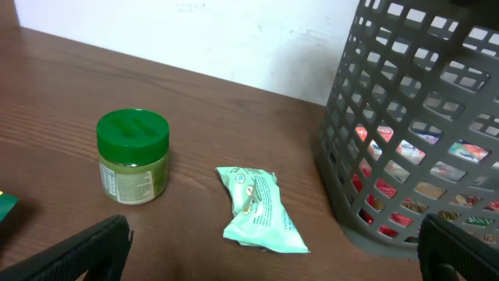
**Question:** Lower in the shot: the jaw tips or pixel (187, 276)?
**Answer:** pixel (187, 276)

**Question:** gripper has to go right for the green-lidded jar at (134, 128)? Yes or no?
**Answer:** no

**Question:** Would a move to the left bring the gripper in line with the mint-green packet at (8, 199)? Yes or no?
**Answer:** yes

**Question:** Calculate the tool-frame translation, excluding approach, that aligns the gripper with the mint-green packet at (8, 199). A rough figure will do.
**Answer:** 19 cm left / 6 cm down

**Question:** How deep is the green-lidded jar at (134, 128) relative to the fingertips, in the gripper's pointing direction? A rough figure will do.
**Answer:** 15 cm

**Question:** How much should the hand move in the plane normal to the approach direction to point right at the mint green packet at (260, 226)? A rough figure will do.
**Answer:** 1 cm right / 11 cm down

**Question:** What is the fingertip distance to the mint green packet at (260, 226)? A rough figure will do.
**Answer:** 15 cm

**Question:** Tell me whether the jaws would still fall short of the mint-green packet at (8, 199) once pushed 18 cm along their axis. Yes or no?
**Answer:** no

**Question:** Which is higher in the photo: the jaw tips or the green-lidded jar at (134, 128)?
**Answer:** the green-lidded jar at (134, 128)

